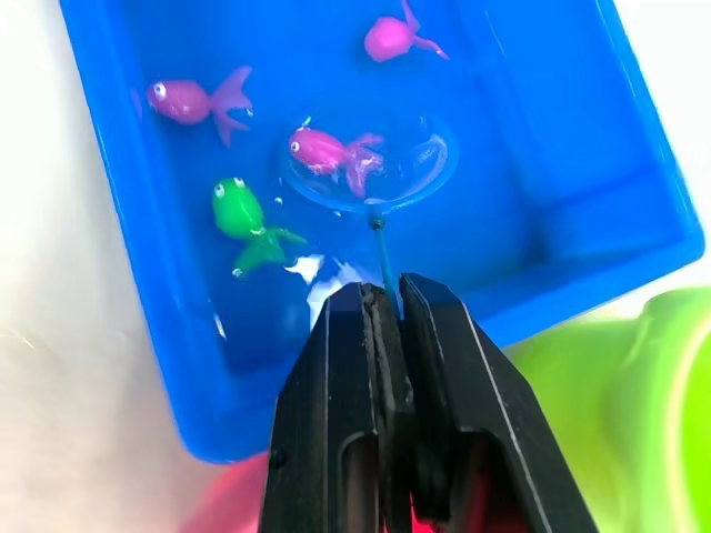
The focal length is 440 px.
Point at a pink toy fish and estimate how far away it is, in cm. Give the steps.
Location: (328, 150)
Opposite edges: (299, 128), (376, 170)
Size in pixels = √((376 − 299)² + (170 − 128)²) = 88 px
True size ≈ 3.7 cm
Depth = focal length × true size / size in pixels = 440 × 3.7 / 88 = 18.5 cm
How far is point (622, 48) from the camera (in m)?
0.174
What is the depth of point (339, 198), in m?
0.180
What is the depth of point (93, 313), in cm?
17.0
